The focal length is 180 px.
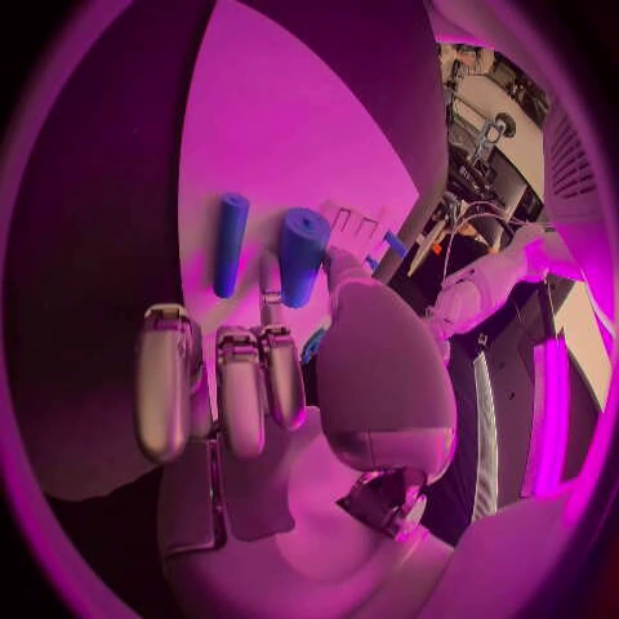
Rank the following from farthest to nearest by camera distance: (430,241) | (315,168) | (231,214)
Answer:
(430,241) > (315,168) > (231,214)

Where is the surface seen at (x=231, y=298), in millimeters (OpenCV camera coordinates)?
(-56, -6, 126)

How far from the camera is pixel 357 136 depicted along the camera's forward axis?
103mm

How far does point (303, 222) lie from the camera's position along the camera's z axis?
11.2 cm

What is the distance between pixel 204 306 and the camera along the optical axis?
111 millimetres

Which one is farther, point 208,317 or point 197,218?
point 208,317

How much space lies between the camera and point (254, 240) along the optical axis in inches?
4.29

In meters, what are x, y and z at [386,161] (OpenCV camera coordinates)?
(0.085, -0.122, 0.145)

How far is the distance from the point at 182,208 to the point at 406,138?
219 mm

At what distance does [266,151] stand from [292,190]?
0.098ft

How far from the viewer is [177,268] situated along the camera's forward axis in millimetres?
84

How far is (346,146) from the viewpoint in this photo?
10.4 centimetres

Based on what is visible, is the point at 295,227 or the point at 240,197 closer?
the point at 240,197

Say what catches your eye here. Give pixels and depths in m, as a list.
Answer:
- board (257,130): 0.065 m
- thin blue tube (230,241): 0.080 m
- thick blue tube (303,254): 0.113 m

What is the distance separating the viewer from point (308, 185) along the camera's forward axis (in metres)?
0.109

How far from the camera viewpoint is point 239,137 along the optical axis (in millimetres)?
62

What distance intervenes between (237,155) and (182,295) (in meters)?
0.073

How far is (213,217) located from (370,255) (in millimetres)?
250
